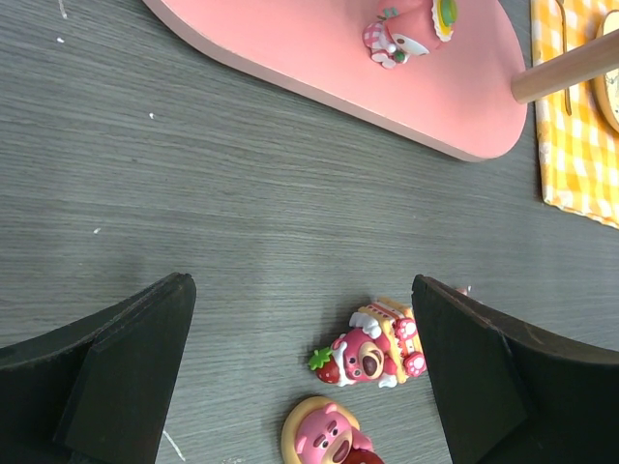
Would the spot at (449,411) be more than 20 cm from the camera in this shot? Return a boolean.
False
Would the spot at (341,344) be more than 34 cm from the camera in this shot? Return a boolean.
False
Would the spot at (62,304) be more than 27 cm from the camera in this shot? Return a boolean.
False
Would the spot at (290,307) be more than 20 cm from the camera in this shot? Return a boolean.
True
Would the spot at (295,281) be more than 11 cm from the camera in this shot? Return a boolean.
True
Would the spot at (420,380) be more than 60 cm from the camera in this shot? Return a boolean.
False
